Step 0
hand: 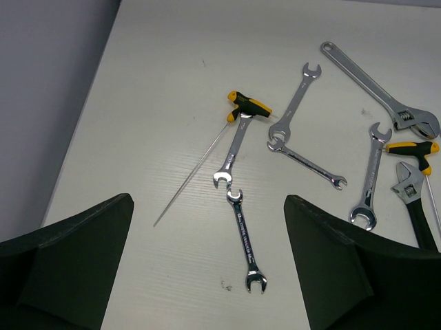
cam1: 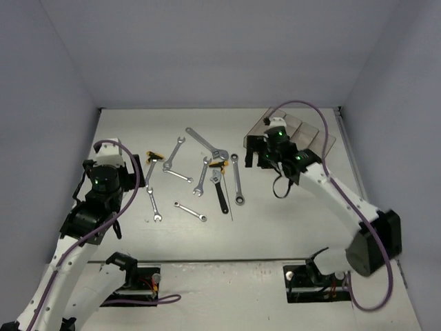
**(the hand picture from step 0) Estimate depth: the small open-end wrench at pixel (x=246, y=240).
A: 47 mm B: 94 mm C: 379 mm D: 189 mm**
C

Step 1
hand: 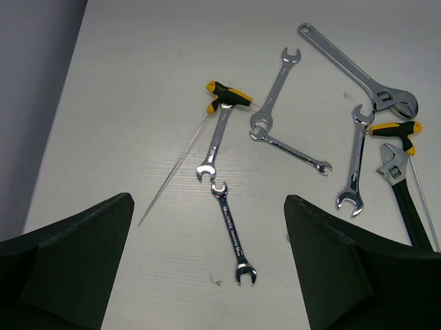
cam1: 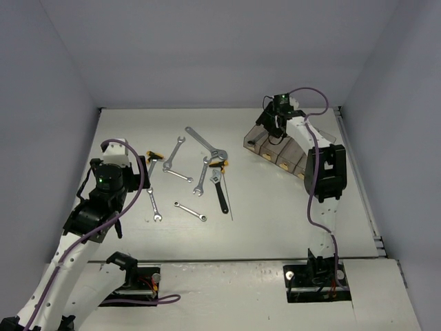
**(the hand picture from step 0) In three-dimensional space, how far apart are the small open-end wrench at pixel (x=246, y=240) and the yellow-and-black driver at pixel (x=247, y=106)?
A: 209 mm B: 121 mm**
A

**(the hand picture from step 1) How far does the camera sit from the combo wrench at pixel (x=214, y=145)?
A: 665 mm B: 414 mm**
B

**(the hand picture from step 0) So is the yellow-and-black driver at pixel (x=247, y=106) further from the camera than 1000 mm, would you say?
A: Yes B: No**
B

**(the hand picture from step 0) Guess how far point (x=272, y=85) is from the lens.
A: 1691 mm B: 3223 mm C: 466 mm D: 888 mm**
C

